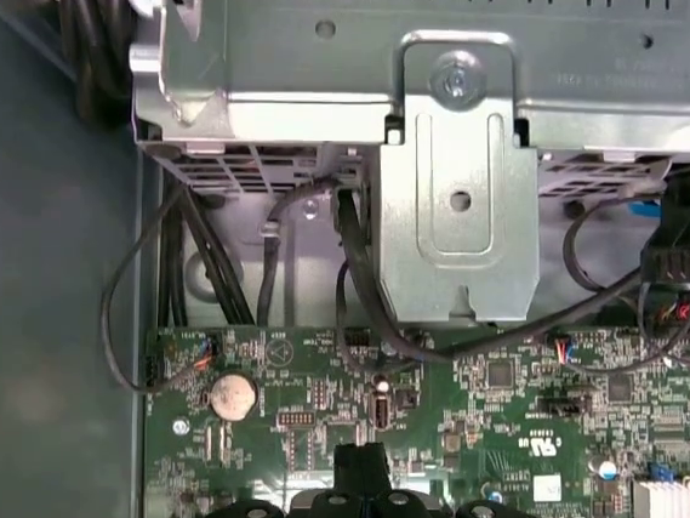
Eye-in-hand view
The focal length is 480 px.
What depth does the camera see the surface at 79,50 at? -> 13.1 centimetres
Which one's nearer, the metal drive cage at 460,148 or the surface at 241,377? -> The metal drive cage at 460,148
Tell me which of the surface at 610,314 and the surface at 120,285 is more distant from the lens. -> The surface at 610,314
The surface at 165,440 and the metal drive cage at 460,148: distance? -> 17.7 centimetres
